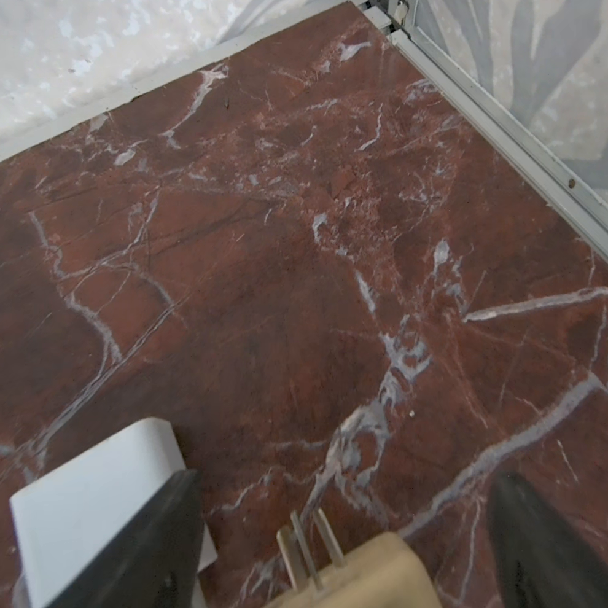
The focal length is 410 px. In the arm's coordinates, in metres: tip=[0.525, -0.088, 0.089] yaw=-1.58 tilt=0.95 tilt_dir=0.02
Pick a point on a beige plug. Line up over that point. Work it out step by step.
Beige plug: pixel (368, 576)
Going straight down, the gripper lands at: (354, 488)
Error right in the image ≈ 0.004 m
Error up in the image ≈ -0.019 m
Image right, in the arm's axes = (cos(yaw), sin(yaw)) = (cos(-1.58), sin(-1.58)) = (-0.009, -1.000)
Image up, in the arm's axes = (-sin(yaw), cos(yaw)) = (1.000, -0.009)
Move = error right × image right + error up × image up = 0.004 × (-0.009, -1.000) + (-0.019) × (1.000, -0.009) = (-0.019, -0.004) m
Goal = tip + move = (0.525, -0.088) + (-0.019, -0.004) = (0.506, -0.092) m
Length of the move = √((-0.019)² + (-0.004)²) = 0.019 m
Lined up before the move (within 0.02 m)? 0.019 < 0.02, so yes
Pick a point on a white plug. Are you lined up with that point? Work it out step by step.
White plug: pixel (101, 512)
Going straight down, the gripper lands at: (354, 488)
Error right in the image ≈ -0.083 m
Error up in the image ≈ -0.008 m
Image right, in the arm's axes = (cos(yaw), sin(yaw)) = (cos(-1.58), sin(-1.58)) = (-0.009, -1.000)
Image up, in the arm's axes = (-sin(yaw), cos(yaw)) = (1.000, -0.009)
Move = error right × image right + error up × image up = -0.083 × (-0.009, -1.000) + (-0.008) × (1.000, -0.009) = (-0.007, 0.083) m
Goal = tip + move = (0.525, -0.088) + (-0.007, 0.083) = (0.518, -0.005) m
Length of the move = √((-0.007)² + 0.083²) = 0.083 m
Lined up (within 0.02 m)? 0.083 ≥ 0.02, so no
